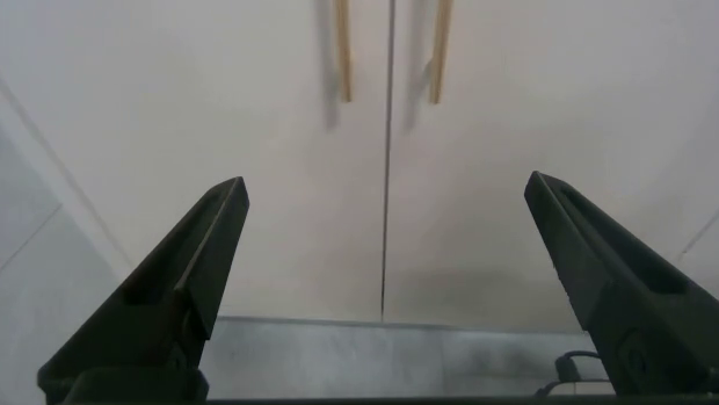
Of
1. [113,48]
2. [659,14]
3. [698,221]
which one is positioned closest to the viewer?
[659,14]

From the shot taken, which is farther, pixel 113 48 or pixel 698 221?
pixel 698 221

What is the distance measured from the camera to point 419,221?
0.494 metres

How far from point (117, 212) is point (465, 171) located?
467 millimetres

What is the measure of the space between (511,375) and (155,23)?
82.9 cm

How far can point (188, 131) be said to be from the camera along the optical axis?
412mm

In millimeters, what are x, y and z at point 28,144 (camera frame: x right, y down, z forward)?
(-387, -68, 440)

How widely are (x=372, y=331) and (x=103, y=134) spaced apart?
640 millimetres

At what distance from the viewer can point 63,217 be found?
1.726ft

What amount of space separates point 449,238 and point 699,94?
0.976ft

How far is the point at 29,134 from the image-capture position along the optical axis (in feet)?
1.404

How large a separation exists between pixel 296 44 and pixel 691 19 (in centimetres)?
32.3

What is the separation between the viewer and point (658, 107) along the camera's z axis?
357 millimetres

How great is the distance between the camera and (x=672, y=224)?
18.62 inches

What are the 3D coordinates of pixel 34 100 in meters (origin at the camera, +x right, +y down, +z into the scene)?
(-0.342, -0.107, 0.395)

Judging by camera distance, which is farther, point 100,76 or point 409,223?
point 409,223

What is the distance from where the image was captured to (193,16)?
12.65 inches

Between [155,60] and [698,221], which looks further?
[698,221]

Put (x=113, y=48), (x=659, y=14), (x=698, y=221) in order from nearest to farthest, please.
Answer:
(x=659, y=14)
(x=113, y=48)
(x=698, y=221)

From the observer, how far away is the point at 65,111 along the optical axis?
1.319 feet

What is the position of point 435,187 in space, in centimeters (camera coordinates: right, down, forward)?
(9.0, -1.8, 44.9)

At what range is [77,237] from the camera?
55.4 centimetres

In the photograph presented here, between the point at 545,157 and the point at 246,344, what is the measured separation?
0.714 meters
